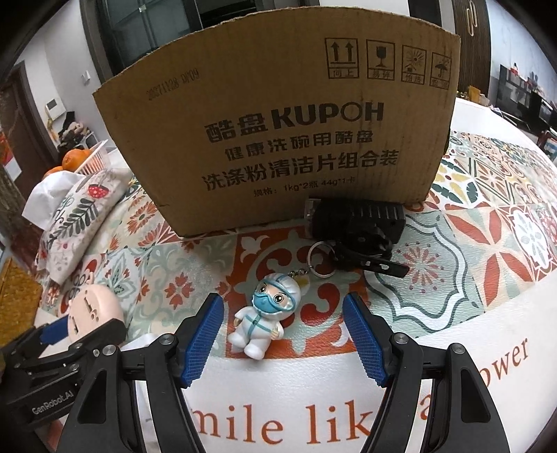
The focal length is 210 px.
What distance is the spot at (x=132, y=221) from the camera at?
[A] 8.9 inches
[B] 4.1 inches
[A]
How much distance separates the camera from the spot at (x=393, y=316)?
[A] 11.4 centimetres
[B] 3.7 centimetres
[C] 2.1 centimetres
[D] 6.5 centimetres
[A]
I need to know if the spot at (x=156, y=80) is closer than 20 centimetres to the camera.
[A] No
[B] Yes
[B]
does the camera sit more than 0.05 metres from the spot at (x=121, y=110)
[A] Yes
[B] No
[A]
